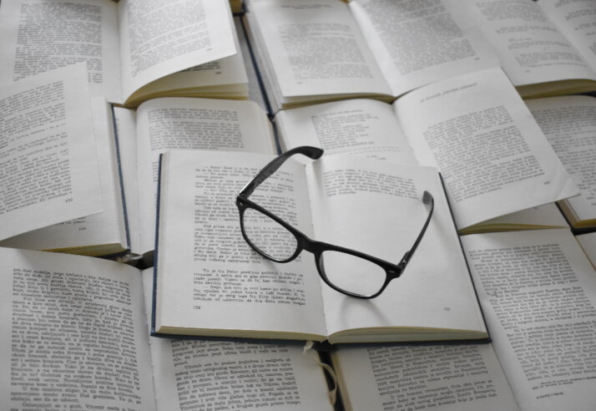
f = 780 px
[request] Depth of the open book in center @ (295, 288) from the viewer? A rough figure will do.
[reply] 633 mm
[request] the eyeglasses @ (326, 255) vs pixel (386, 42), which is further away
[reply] Pixel (386, 42)
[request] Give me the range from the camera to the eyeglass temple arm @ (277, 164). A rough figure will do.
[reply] 685 mm
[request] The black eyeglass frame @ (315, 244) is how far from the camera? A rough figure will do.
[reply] 624 mm
